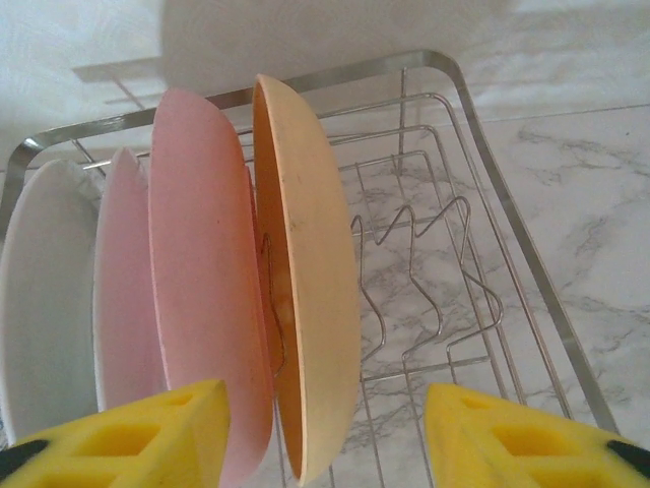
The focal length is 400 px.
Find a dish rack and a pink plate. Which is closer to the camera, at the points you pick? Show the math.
Dish rack: at (457, 310), depth: about 30.4 cm
Pink plate: at (206, 279), depth: about 12.5 cm
Compare the depths: 12.5 < 30.4
Answer: pink plate
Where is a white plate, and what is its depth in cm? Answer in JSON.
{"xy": [46, 263], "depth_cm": 16.5}
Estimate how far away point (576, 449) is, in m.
0.06
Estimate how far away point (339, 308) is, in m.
0.13
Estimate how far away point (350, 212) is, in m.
0.35
